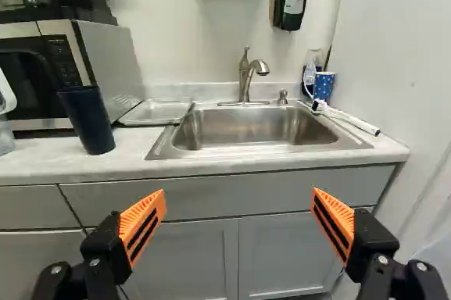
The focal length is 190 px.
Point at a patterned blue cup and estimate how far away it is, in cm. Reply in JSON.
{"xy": [324, 78], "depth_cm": 84.2}
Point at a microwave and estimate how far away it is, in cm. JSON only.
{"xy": [48, 56], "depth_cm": 48.7}
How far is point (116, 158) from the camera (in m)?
0.50
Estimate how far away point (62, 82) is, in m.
0.52
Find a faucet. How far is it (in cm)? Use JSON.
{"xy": [256, 66], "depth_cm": 69.0}
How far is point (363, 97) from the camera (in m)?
0.70
